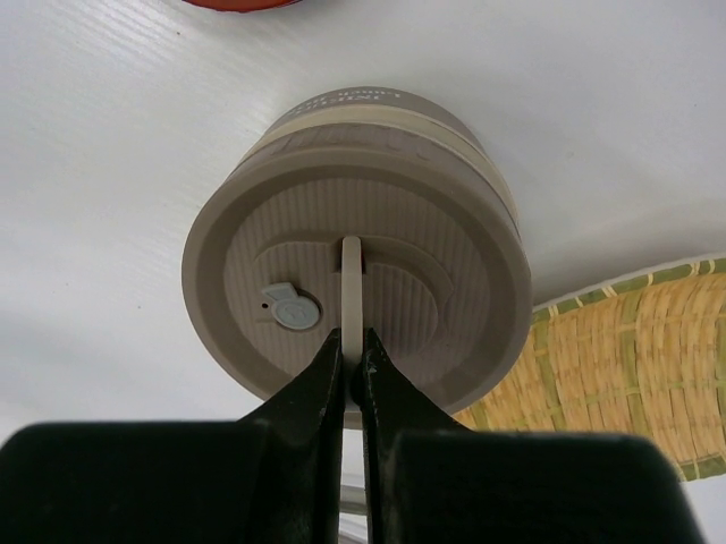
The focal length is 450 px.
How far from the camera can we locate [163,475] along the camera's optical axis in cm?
3.1

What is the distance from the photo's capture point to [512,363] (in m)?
0.148

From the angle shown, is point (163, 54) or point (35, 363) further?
point (35, 363)

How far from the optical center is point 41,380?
0.294m

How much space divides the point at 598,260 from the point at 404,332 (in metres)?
0.124

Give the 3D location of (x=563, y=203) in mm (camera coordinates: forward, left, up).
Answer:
(200, -91, 33)

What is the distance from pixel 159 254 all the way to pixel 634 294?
0.768 feet

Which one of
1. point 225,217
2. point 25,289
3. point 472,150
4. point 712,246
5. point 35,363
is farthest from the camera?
point 35,363

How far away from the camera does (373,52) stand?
0.168 meters

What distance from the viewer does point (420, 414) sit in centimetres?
8.0

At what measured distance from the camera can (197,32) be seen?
0.549 feet

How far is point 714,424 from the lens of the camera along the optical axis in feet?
0.828

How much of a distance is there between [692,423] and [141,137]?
33.1cm

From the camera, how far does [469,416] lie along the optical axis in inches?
10.25

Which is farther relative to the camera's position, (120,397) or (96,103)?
(120,397)

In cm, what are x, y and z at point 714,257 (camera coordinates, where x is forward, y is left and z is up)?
(17.4, -13.9, 0.7)

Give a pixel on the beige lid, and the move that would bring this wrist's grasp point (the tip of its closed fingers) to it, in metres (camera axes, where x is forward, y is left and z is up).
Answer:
(437, 312), offset (-0.005, -0.028, 0.008)

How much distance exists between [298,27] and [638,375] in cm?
25.1
